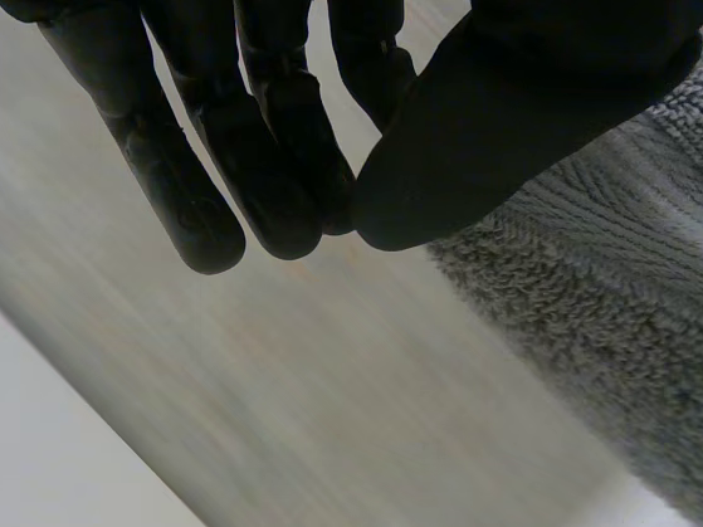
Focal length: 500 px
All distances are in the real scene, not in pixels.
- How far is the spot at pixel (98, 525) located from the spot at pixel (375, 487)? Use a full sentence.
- The distance of the spot at pixel (98, 525) from the spot at pixel (375, 487) is about 29.9 centimeters.
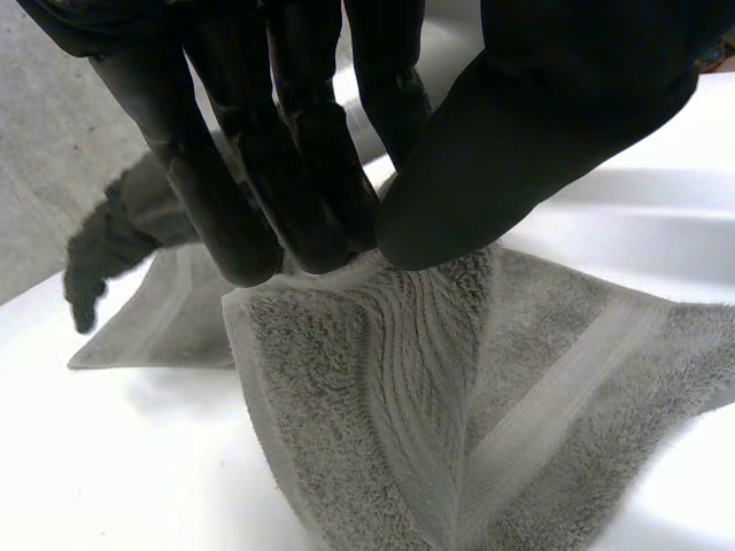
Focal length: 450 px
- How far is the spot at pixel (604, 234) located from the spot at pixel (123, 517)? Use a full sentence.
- The distance of the spot at pixel (604, 234) from the spot at pixel (123, 517) is about 43.6 centimeters.
